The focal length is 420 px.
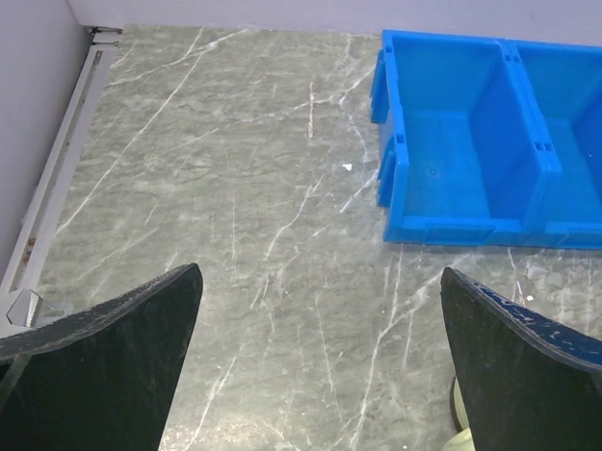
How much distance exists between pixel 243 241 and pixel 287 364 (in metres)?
0.142

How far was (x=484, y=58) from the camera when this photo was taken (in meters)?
0.493

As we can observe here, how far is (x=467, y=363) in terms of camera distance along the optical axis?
11.4cm

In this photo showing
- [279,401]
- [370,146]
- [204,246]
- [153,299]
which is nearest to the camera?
[153,299]

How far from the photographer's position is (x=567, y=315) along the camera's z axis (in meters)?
0.421

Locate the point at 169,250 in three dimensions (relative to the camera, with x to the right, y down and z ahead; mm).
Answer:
(-140, 27, 458)

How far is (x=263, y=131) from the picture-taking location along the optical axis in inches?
21.56

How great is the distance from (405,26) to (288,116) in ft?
0.874

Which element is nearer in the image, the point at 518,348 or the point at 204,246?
the point at 518,348

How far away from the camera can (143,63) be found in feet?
1.994

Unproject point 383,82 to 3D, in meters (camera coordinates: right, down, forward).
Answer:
(0.099, -0.170, 0.486)

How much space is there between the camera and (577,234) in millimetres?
415

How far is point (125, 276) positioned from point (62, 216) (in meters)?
0.109

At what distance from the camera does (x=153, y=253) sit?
456mm

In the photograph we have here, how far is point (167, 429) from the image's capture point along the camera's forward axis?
14.54 inches

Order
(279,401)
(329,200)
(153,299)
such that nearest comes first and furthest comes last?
(153,299), (279,401), (329,200)

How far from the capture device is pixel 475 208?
487 mm

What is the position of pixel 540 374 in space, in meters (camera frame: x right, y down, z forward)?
(0.045, 0.028, 0.073)

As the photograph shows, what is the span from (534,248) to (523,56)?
236mm

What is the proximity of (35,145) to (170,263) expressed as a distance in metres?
0.253

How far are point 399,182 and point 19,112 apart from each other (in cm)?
44.9

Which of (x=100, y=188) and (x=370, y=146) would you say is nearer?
(x=100, y=188)

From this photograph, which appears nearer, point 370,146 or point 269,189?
point 269,189
